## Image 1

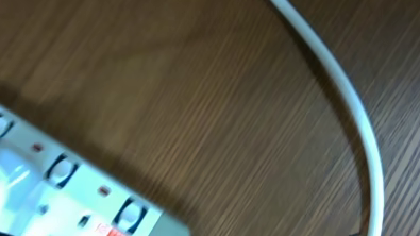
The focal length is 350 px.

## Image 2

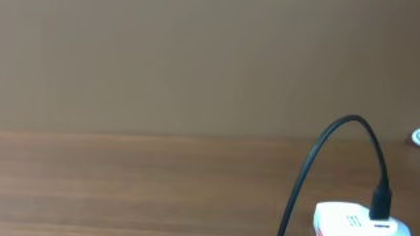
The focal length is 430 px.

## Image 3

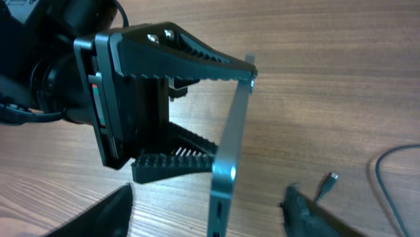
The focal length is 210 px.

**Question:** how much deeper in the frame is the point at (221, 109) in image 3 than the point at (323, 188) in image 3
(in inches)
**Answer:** roughly 3.6 in

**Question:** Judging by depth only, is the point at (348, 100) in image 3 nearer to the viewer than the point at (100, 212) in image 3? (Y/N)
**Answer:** N

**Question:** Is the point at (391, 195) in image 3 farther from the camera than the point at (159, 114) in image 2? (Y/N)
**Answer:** N

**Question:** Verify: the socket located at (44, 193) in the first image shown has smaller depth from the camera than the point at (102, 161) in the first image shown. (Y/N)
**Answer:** Y

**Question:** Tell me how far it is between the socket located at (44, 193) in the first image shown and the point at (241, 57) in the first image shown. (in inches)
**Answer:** roughly 6.6 in

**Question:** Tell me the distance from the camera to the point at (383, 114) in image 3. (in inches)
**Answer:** roughly 12.9 in

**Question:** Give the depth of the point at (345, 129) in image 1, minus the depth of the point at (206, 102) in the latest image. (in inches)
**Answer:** -6.4 in

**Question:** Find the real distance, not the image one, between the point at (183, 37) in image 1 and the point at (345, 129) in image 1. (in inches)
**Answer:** roughly 5.3 in

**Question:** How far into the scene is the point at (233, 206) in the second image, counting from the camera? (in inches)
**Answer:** roughly 18.5 in

